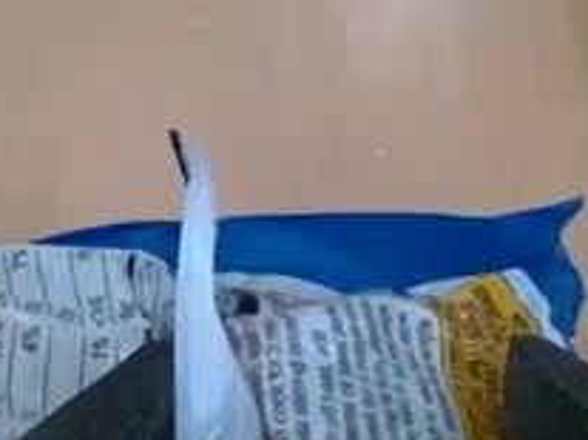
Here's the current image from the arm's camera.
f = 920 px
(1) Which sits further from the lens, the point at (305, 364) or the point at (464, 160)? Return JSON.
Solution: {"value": "point at (464, 160)"}
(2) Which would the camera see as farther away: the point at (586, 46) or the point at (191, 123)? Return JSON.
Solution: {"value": "point at (586, 46)"}
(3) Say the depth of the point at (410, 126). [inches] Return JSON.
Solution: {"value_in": 6.0}
